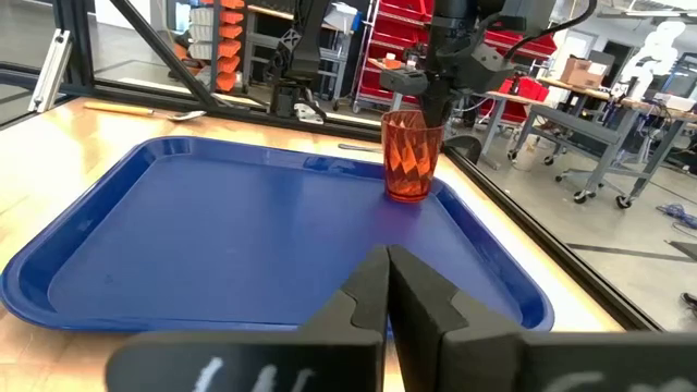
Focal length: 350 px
Query: what depth is the spot at (489, 141) at
Reply in plain English.
Result: The spot at (489, 141) sits about 363.5 cm away.
Query: What's the camera depth reading for the spot at (76, 365)? Reply in plain English.
Result: Maybe 20.8 cm.
Query: Depth-wise, the spot at (607, 69) or the spot at (588, 271): which comes first? Reply in plain English.
Result: The spot at (588, 271).
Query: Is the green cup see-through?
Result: The cup is orange-red, and it is see-through.
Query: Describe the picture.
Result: A robot gripper's black fingers point toward a wooden table holding a blue tray, where another robot arm is at a faceted orange-red cup, with a workshop in the background.
Query: Estimate the distance from the camera to the tray floor near (219, 240). Reply in plain English.
Result: It's roughly 34.4 cm from the lens.
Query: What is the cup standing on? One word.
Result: Tray
